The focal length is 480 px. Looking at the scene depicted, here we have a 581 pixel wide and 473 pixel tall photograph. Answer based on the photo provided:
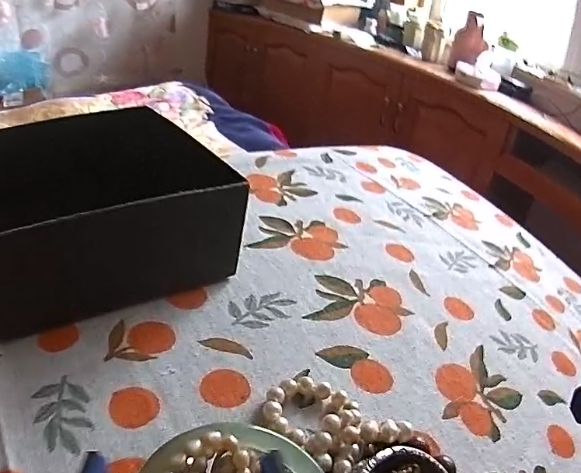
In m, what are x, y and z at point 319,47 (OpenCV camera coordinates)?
(0.135, -0.707, 1.691)

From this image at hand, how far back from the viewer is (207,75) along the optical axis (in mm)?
2264

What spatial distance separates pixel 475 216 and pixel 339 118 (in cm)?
137.2

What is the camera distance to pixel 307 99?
71.34 inches

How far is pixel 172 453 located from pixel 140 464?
3.6cm

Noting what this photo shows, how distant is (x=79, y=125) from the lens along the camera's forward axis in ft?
0.909

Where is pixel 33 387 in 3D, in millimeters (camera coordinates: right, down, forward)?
(-104, 59, 167)

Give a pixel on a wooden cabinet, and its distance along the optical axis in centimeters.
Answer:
[380, 104], 155.0 centimeters

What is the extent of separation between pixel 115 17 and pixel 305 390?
6.791 feet

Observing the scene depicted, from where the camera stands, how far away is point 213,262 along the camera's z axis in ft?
0.780

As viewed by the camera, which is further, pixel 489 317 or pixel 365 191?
pixel 365 191

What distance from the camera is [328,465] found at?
0.160 meters

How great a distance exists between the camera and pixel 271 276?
26.3cm

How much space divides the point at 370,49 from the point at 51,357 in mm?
1566

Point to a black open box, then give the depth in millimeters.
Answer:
[101, 213], 182 millimeters

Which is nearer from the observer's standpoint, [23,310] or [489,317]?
[23,310]

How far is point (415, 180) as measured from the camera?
1.436 ft

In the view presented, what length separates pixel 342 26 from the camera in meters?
1.744
